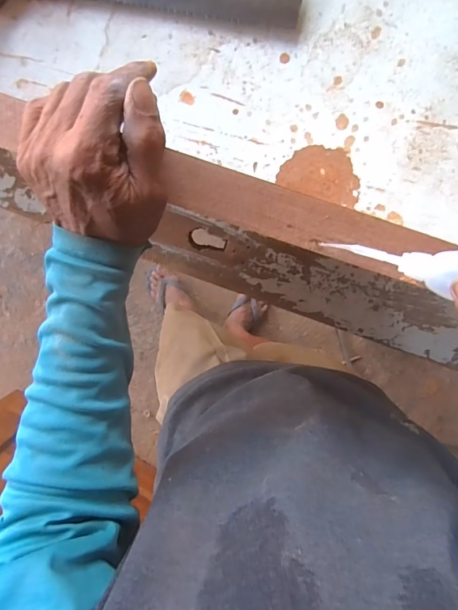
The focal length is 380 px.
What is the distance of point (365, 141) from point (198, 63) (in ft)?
0.578

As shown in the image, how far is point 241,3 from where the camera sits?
332mm

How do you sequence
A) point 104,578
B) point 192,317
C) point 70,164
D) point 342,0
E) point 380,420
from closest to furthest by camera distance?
point 70,164 < point 104,578 < point 342,0 < point 380,420 < point 192,317

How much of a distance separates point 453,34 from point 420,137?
0.093 metres

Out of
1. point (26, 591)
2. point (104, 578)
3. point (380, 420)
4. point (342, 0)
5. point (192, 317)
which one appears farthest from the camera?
point (192, 317)

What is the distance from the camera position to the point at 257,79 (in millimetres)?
352

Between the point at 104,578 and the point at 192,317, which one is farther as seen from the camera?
the point at 192,317

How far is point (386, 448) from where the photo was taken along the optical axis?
423mm

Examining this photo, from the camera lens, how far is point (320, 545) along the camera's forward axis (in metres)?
0.262

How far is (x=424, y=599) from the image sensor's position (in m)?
0.229

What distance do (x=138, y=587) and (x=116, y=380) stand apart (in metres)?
0.134

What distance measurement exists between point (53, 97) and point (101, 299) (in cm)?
13.6

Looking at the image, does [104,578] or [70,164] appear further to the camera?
[104,578]

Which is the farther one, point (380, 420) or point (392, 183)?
point (380, 420)

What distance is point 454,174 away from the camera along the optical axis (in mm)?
377

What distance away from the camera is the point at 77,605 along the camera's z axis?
0.242 m

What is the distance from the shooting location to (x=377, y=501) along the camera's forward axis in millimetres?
337

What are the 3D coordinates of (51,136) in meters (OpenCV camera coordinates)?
(-0.108, -0.102, 0.218)

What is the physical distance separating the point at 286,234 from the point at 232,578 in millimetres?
226

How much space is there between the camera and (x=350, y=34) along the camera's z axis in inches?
13.65

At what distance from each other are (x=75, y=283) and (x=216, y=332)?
1.416 feet

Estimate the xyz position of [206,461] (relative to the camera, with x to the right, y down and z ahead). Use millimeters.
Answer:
(-22, 148, 373)

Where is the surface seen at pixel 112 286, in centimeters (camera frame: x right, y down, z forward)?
(-8.6, -1.4, 27.3)
